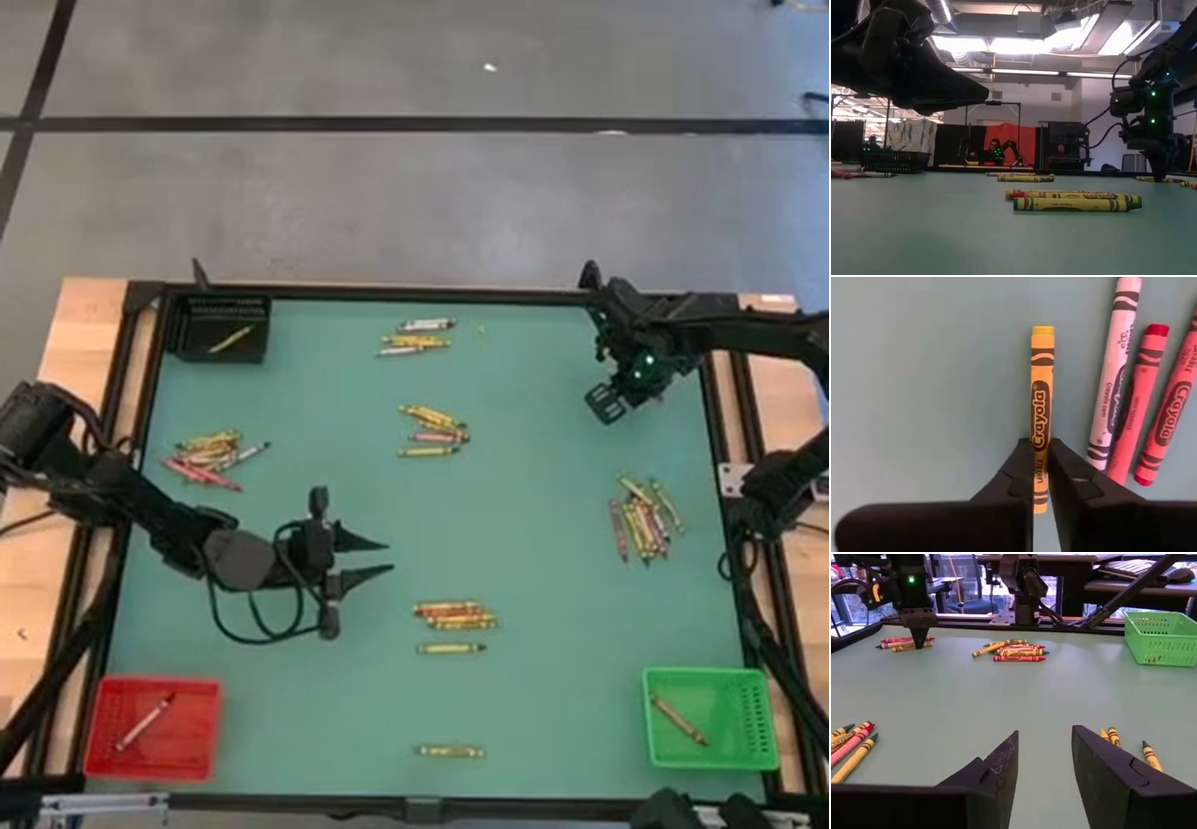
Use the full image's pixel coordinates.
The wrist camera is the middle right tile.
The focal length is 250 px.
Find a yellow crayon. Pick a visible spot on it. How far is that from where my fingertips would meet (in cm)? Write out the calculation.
Where the fingertips would meet: at (1041, 457), depth ≈ 10.9 cm
Yellow crayon: at (1040, 422), depth ≈ 9.6 cm
Forward = object depth - fingertip depth = 9.6 - 10.9 = -1.3 cm
Right of the fingertips ≈ -0.2 cm
Down from the fingertips ≈ -1.5 cm
Total distance = √(forward² + right² + down²) = √((-1.3)² + (-0.2)² + (-1.5)²) = 2.0 cm
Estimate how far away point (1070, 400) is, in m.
0.106
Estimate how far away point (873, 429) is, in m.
0.100
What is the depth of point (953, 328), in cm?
9.5
